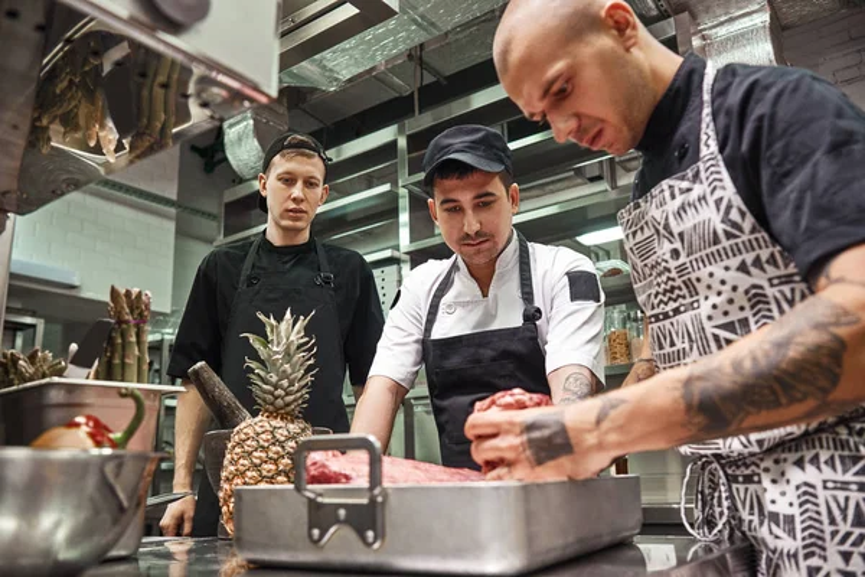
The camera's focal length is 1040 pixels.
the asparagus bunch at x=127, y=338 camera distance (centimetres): 154.4
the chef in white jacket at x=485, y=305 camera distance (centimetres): 201.1
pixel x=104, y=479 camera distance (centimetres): 115.4
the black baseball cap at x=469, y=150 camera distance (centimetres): 192.2
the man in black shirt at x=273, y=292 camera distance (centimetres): 236.5
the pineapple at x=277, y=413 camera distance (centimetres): 167.0
